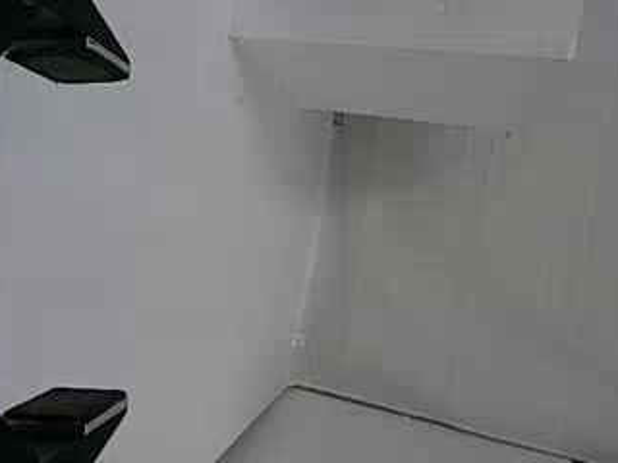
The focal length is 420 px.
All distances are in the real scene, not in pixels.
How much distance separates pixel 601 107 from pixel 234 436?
1.034 meters

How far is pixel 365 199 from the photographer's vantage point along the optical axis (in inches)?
40.09

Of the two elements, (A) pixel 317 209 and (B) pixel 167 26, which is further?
(A) pixel 317 209

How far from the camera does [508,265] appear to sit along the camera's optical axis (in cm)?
92.5

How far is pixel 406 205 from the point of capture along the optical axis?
992mm

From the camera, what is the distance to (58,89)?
326mm

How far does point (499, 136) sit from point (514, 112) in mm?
376

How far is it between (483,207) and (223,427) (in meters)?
0.715

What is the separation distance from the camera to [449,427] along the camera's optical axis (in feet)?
3.102

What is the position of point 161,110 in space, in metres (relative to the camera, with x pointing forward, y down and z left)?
(0.438, -0.125, 0.152)

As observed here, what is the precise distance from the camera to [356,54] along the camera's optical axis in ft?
1.661

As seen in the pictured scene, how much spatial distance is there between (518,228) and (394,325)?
36.2 cm

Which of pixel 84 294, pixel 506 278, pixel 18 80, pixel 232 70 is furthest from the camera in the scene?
pixel 506 278

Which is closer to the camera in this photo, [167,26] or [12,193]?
[12,193]

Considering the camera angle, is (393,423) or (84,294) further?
(393,423)

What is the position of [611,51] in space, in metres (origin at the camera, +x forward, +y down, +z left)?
(0.885, -0.401, -0.671)

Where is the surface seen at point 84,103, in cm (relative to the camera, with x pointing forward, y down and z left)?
(35.0, -10.5, 18.4)

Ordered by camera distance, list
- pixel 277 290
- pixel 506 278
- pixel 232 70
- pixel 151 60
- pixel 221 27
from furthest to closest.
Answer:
1. pixel 506 278
2. pixel 277 290
3. pixel 232 70
4. pixel 221 27
5. pixel 151 60

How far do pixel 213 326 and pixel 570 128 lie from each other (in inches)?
33.99

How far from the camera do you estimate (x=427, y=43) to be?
45.3 cm

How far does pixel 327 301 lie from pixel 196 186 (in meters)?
0.592

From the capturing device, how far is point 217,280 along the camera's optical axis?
2.008 ft

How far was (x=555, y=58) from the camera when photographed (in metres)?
0.418
